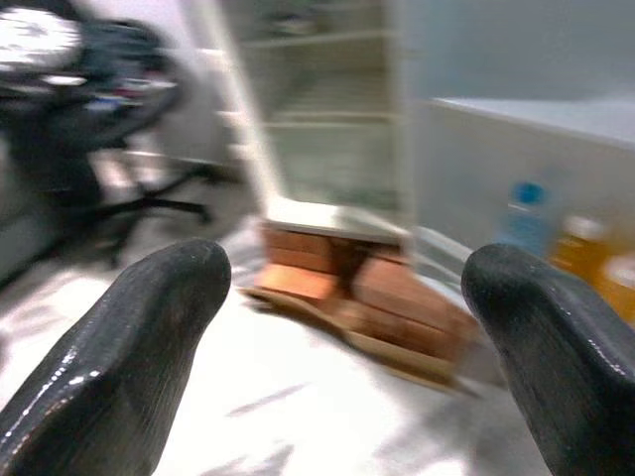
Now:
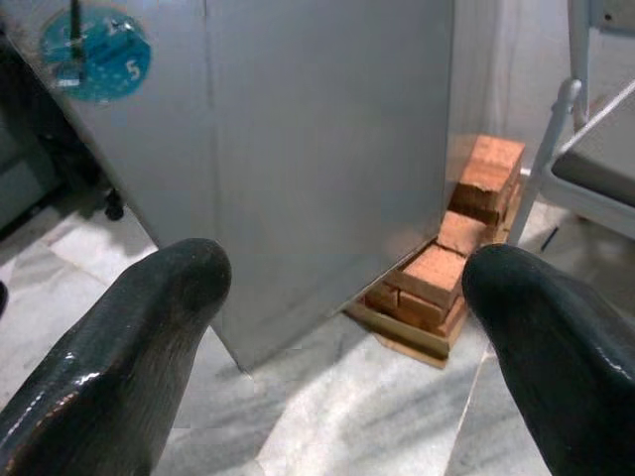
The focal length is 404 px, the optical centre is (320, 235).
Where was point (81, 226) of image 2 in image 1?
[82, 278]
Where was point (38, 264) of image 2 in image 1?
[38, 316]
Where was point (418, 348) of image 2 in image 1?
[423, 375]
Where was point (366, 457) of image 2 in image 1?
out of view
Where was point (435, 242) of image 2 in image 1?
hidden
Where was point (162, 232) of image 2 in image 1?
hidden
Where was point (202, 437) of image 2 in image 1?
out of view
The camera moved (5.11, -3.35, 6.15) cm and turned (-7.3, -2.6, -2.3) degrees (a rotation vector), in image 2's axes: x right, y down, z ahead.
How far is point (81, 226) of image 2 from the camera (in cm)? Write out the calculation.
Same point in image 1: (82, 278)
Lens distortion: small
With the camera's turn undone = (82, 278) rotated by (7.3, 2.6, 2.3) degrees = (106, 217)
Disparity in x = 106 − 81 = 25 px
Pixels from centre = 106 − 320 = -214 px
Depth = (focal length × move right − pixels from centre × move ahead) ÷ disparity = (404 × 5.11 − (-214) × 6.15) ÷ 25 = (2064.44 − (-1316.1)) ÷ 25 = 3380.54 ÷ 25 = 135.2 cm
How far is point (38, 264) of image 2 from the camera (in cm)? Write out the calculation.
Same point in image 1: (38, 316)
Lens distortion: small
With the camera's turn undone = (38, 316) rotated by (7.3, 2.6, 2.3) degrees = (67, 251)
Disparity in x = 67 − 38 = 29 px
Pixels from centre = 67 − 320 = -253 px
Depth = (focal length × move right − pixels from centre × move ahead) ÷ disparity = (404 × 5.11 − (-253) × 6.15) ÷ 29 = (2064.44 − (-1555.95)) ÷ 29 = 3620.39 ÷ 29 = 124.8 cm
